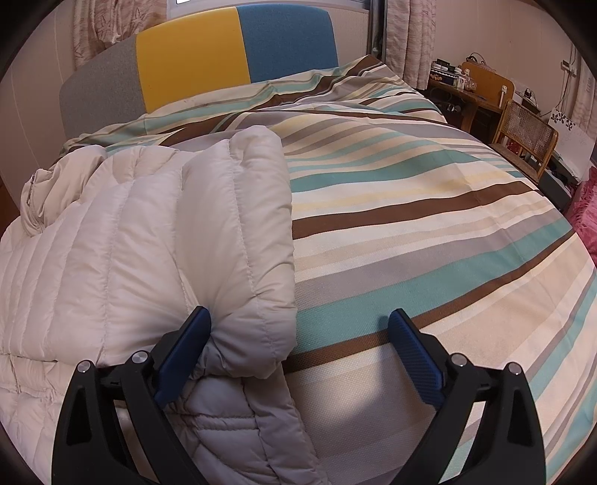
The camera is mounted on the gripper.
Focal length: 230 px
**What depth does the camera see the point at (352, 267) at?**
approx. 0.135 m

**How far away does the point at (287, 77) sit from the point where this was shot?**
approx. 0.638 m

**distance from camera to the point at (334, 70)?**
approx. 0.647 m

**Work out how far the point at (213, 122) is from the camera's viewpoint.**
approx. 0.258 m

